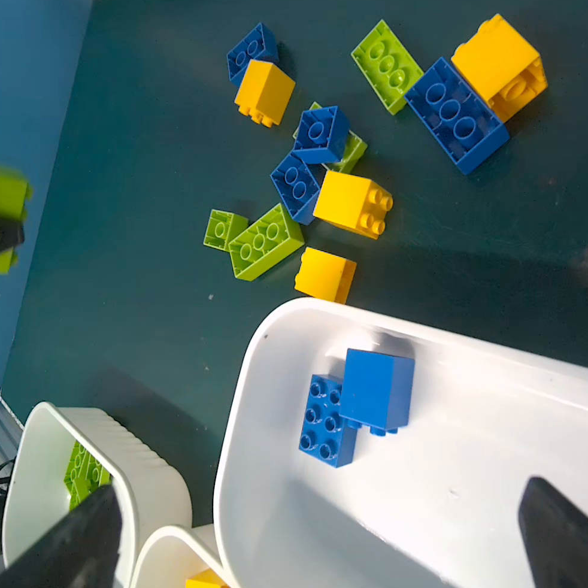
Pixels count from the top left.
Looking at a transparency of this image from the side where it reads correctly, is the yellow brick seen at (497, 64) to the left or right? right
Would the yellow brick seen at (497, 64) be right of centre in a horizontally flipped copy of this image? no
